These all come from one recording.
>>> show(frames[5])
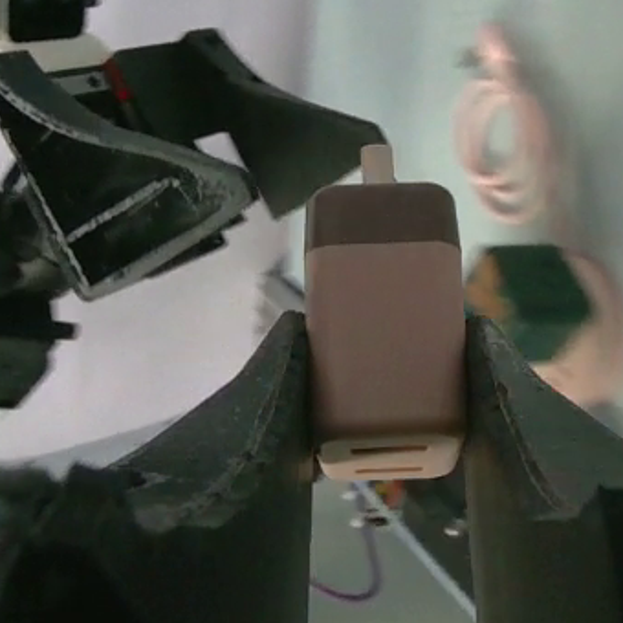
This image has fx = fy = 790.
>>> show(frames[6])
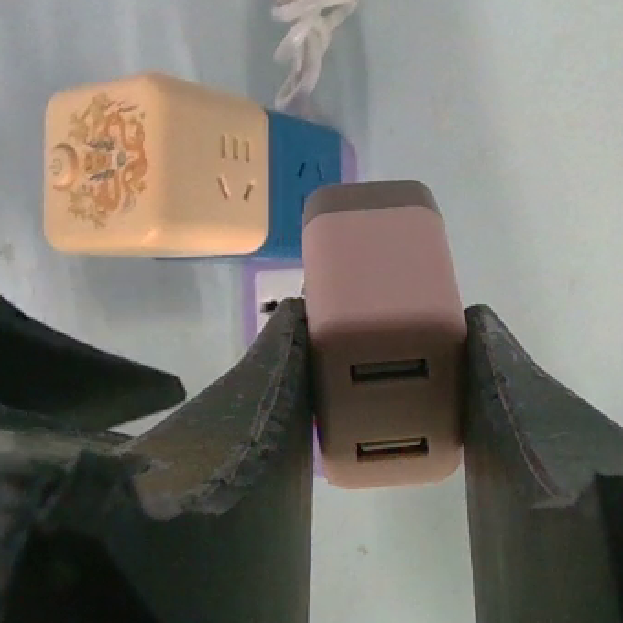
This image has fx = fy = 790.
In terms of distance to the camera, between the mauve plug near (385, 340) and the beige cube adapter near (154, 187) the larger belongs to the beige cube adapter.
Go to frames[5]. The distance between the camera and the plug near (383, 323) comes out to 12.6 centimetres.
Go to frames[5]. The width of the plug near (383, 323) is 2.5 centimetres.
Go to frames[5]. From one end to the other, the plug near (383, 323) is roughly 6.0 centimetres.
